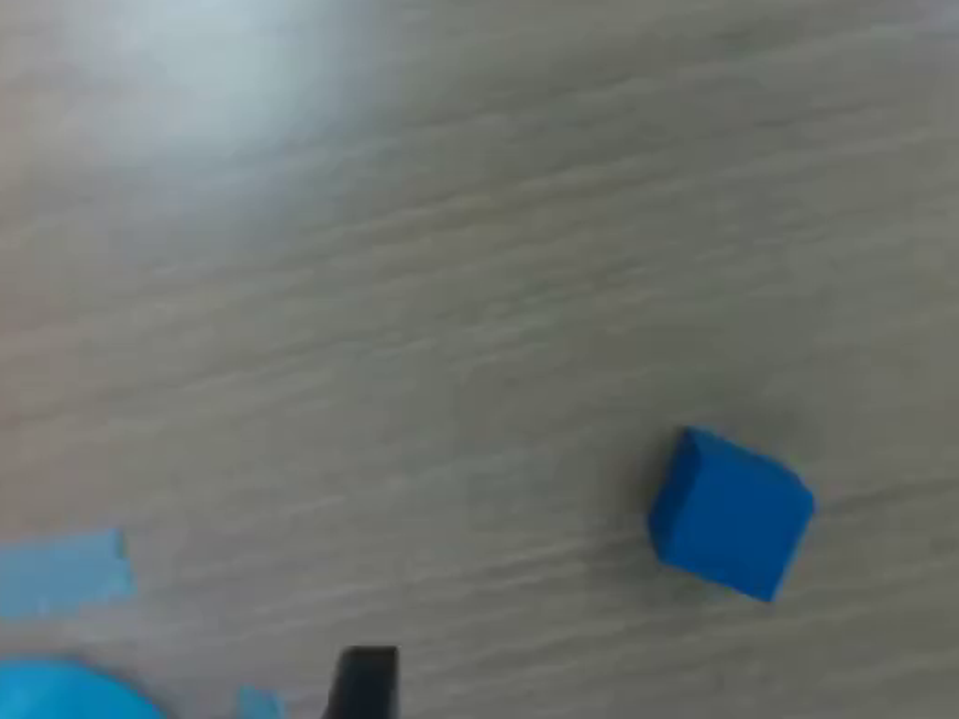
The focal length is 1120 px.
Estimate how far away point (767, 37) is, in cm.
25.2
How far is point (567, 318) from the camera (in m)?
0.258
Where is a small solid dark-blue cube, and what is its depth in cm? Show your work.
Location: (732, 508)
Opposite edges: (662, 487), (797, 544)
Size in pixels = √((797 - 662)² + (544 - 487)²) = 147 px
Actual size ≈ 3.1 cm
Depth = focal length × actual size / size in pixels = 1120 × 3.1 / 147 = 23.6 cm
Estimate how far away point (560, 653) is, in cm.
26.6
